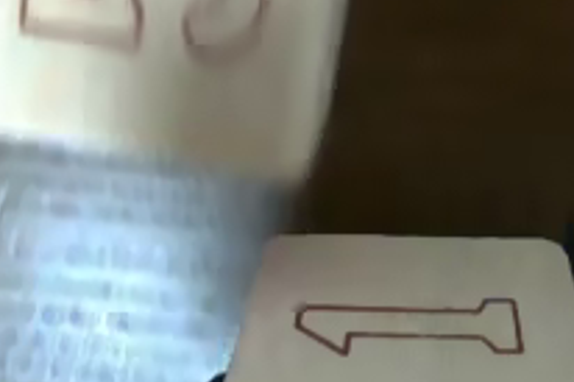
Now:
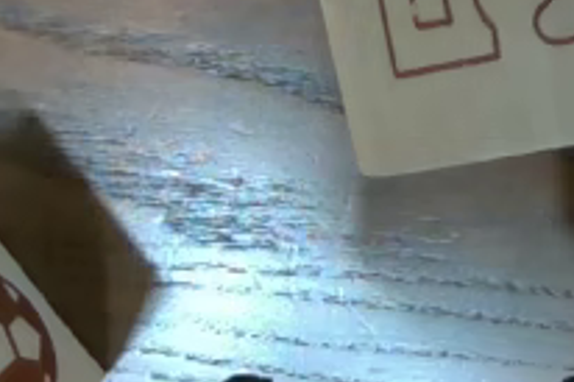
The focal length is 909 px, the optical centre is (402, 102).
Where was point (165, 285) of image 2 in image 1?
out of view
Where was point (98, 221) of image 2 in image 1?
out of view
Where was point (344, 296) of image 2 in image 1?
out of view
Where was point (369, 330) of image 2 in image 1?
out of view
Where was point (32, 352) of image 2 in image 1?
out of view
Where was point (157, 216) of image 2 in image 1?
out of view
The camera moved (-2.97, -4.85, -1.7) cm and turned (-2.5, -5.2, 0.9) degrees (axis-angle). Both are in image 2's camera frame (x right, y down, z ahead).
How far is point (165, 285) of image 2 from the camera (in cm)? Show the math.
In image 1: out of view, so can't triangulate
Depth by eye ≈ 12.2 cm
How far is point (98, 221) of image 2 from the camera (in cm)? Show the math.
In image 1: out of view, so can't triangulate
Depth by eye ≈ 12.0 cm
